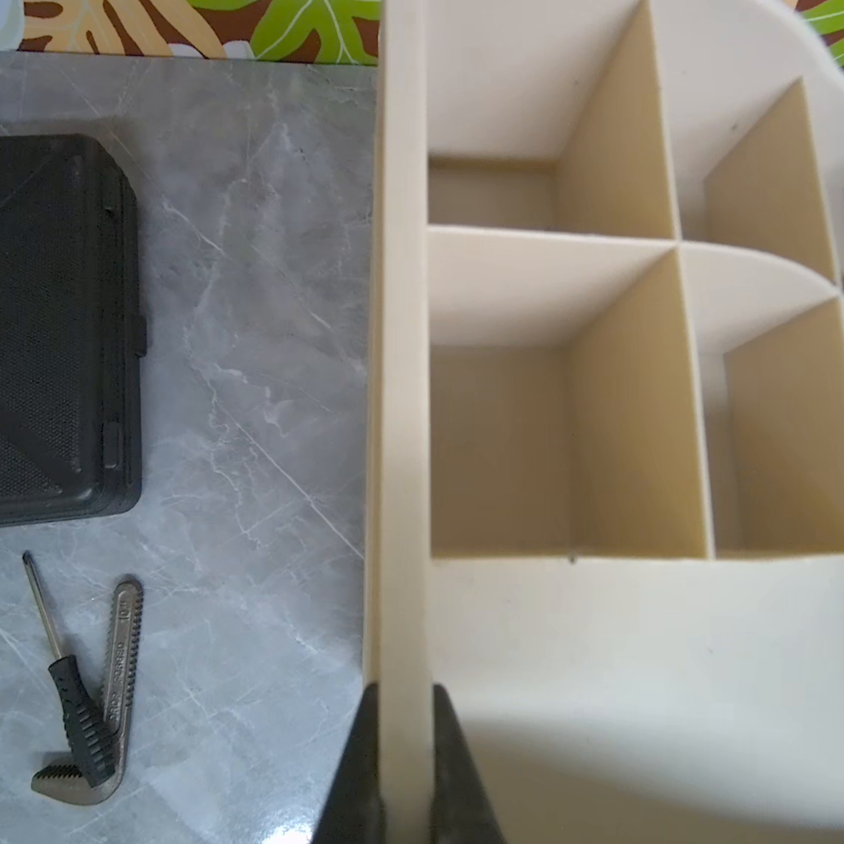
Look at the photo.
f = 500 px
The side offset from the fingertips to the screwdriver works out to 7.4in to the left.
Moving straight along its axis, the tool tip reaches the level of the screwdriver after 5.1in.
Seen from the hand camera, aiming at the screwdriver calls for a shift down.
